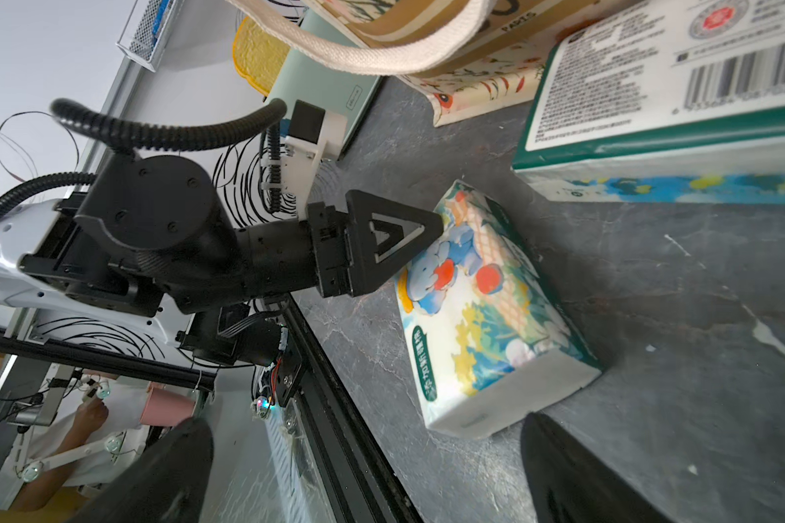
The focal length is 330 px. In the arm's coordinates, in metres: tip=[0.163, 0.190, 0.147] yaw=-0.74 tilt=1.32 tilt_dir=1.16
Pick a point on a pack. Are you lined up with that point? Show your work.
Pack: pixel (480, 318)
Going straight down, the gripper lands at: (601, 479)
Offset right in the picture ≈ -0.011 m
Offset up in the picture ≈ 0.067 m
Picture right, in the arm's axes = (cos(yaw), sin(yaw)) = (cos(-0.74), sin(-0.74)) = (0.738, -0.674)
Picture up, in the arm's axes = (-sin(yaw), cos(yaw)) = (0.674, 0.738)
Move = offset right * picture right + offset up * picture up = -0.011 * (0.738, -0.674) + 0.067 * (0.674, 0.738) = (0.037, 0.057) m
Target = tip + move = (0.163, 0.190) + (0.037, 0.057) = (0.200, 0.247) m
Length of the move = sqrt(0.037^2 + 0.057^2) = 0.068 m
Lined up (within 0.02 m)? 0.068 >= 0.02, so no
